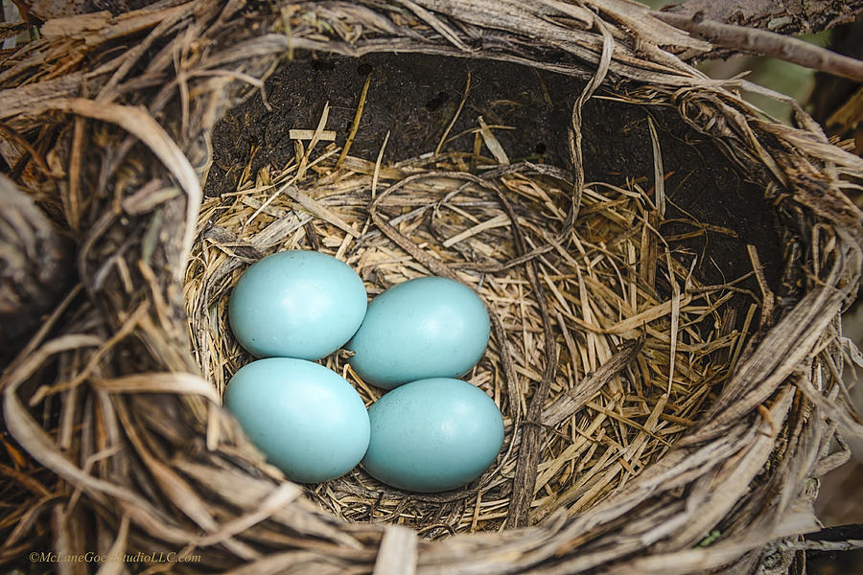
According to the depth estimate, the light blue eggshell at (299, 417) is 14.4 centimeters from the camera.
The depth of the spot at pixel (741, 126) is 15.0 centimeters.
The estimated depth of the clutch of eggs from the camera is 16.6 centimeters.
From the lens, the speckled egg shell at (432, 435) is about 15.4 centimeters away.
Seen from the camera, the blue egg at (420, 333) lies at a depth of 16.4 centimeters.
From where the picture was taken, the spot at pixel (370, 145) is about 18.7 centimeters away.
